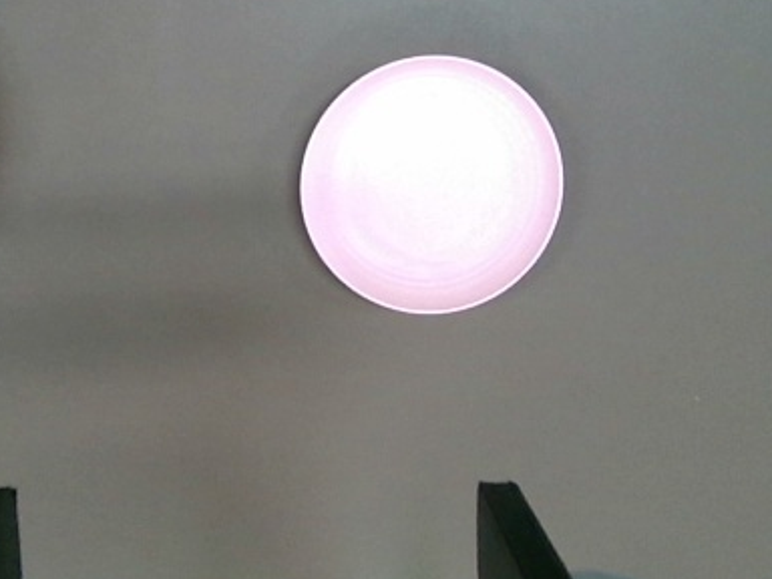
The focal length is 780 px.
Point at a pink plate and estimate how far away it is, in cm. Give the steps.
Position in the image: (431, 185)
Opposite edges: (300, 184), (563, 184)
Apparent size = 563 - 300 = 263 px
Physical size ≈ 20.0 cm
Depth = focal length * physical size / apparent size = 780 * 20.0 / 263 = 59.3 cm
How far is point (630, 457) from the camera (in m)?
0.650
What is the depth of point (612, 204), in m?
0.609
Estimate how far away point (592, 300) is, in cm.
62.4
